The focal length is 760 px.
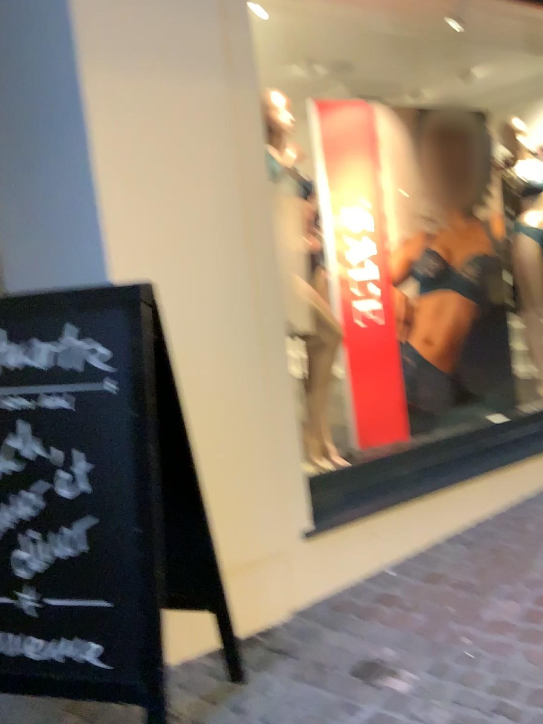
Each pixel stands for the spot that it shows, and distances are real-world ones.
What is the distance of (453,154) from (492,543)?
2373 millimetres

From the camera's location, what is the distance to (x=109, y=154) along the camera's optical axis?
230 centimetres

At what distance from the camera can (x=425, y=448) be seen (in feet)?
11.2

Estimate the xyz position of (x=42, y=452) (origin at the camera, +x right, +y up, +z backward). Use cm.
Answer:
(-56, -22, -184)

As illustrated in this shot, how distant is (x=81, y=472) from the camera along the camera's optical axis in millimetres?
1806

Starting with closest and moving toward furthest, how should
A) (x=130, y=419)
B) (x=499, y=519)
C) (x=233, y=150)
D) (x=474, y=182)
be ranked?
1. (x=130, y=419)
2. (x=233, y=150)
3. (x=499, y=519)
4. (x=474, y=182)

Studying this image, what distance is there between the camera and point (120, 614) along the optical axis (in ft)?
5.79

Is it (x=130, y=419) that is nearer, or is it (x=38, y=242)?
(x=130, y=419)

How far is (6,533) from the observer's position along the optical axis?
1869 mm

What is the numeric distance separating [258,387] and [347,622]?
0.85 m

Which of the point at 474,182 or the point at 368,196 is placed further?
the point at 474,182

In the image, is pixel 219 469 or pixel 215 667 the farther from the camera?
pixel 219 469

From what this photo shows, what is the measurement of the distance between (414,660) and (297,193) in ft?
7.15

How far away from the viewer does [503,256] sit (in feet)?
15.5

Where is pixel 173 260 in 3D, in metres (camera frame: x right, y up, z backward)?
(-0.31, 0.32, -2.42)

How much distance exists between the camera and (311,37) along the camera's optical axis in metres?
4.32

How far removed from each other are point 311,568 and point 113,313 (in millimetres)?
1422

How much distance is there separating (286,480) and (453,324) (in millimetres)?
2041

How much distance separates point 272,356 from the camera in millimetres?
2664

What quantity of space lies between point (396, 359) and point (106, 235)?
87.6 inches

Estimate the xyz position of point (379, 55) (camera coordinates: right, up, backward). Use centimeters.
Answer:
(64, 183, -457)

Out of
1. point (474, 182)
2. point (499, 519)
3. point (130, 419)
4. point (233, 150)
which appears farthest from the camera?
point (474, 182)

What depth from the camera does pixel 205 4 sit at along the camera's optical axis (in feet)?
8.29
